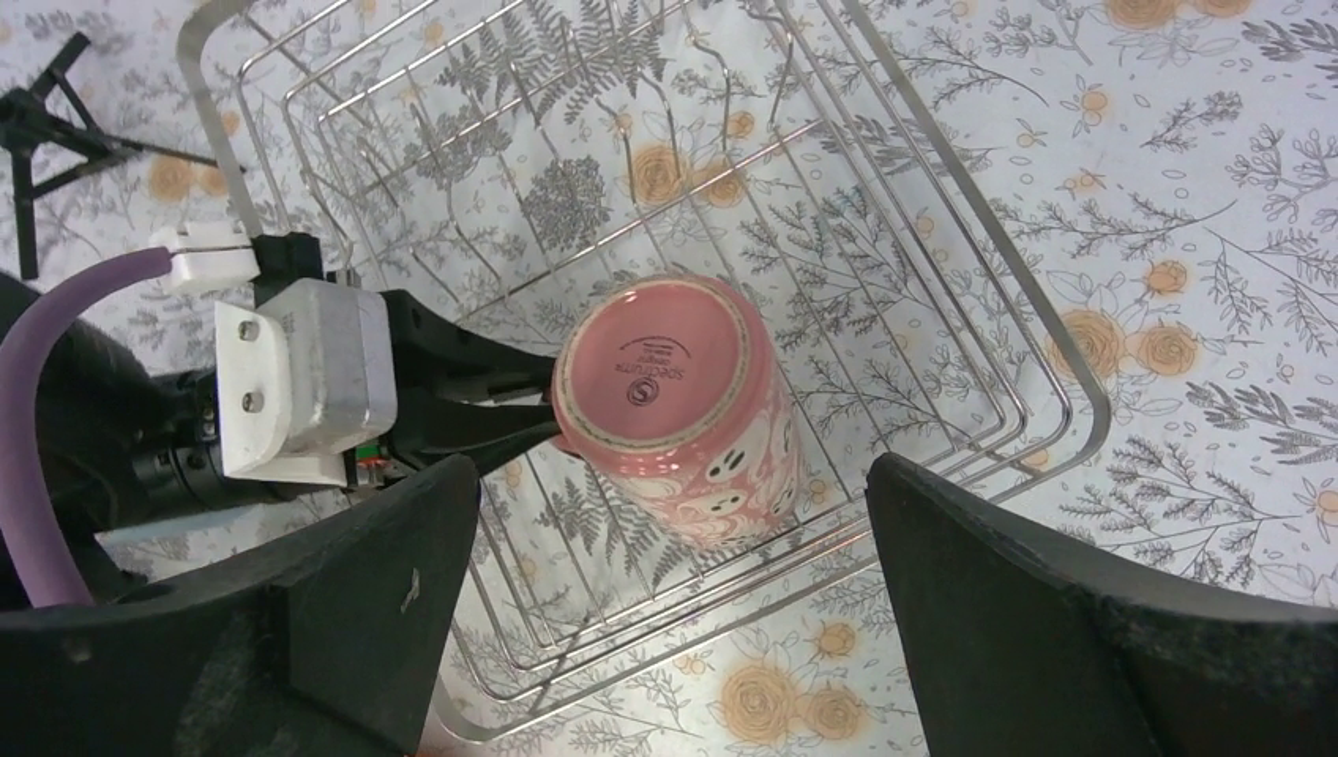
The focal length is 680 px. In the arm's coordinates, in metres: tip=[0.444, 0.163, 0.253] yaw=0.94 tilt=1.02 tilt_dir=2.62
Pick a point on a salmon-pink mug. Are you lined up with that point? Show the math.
Salmon-pink mug: at (671, 398)
Going straight down, the gripper lands at: (726, 474)
Offset right in the image: about -0.019 m
Offset up in the image: about 0.027 m
Image right, in the arm's axes = (cos(yaw), sin(yaw)) = (cos(0.94), sin(0.94)) = (0.590, 0.808)
Image up, in the arm's axes = (-sin(yaw), cos(yaw)) = (-0.808, 0.590)
Move = offset right * image right + offset up * image up = -0.019 * (0.590, 0.808) + 0.027 * (-0.808, 0.590) = (-0.033, 0.001) m
New position = tip + move = (0.444, 0.163) + (-0.033, 0.001) = (0.411, 0.164) m
Length of the move = sqrt((-0.033)^2 + 0.001^2) = 0.033 m
Lined up (within 0.02 m)? 0.033 >= 0.02, so no
